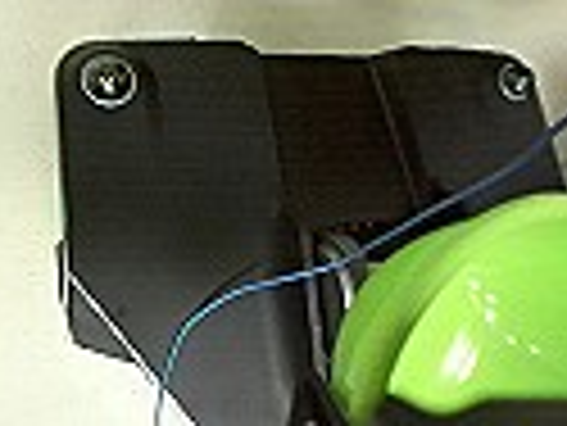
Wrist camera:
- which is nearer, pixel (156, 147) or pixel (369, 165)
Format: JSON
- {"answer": "pixel (156, 147)"}
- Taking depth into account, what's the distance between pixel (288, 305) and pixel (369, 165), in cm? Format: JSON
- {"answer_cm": 22.5}
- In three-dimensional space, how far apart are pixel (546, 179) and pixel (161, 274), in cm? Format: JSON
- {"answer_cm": 52.6}
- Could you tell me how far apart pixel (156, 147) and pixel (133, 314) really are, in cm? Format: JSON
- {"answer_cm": 16.9}
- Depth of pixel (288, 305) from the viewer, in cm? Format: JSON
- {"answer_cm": 39.9}
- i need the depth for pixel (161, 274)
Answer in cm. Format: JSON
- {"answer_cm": 39.0}
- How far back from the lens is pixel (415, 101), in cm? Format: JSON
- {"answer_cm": 54.1}
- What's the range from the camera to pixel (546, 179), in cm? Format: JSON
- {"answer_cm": 58.6}
